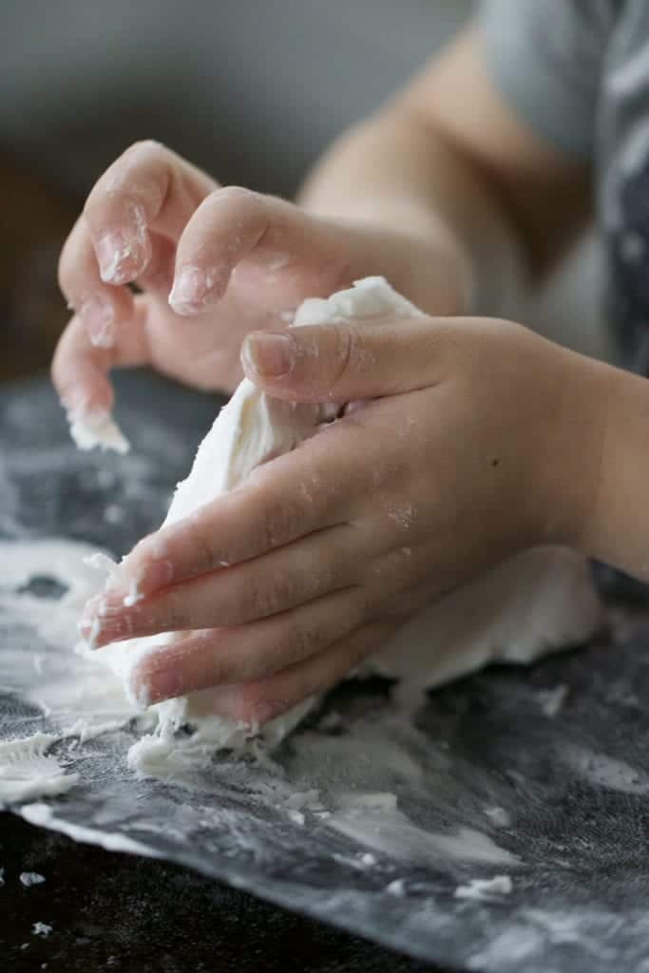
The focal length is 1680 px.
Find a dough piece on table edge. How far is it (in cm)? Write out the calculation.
Position in the image: (429, 639)
Edge pixels: (167, 523), (596, 627)
Apparent size = √((596 − 167)² + (627 − 523)²) = 441 px
Actual size ≈ 12.5 cm
Depth = focal length × actual size ÷ apparent size = 1680 × 12.5 ÷ 441 = 47.6 cm
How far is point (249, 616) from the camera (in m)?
0.406
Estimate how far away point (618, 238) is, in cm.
62.5
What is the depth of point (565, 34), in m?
0.683
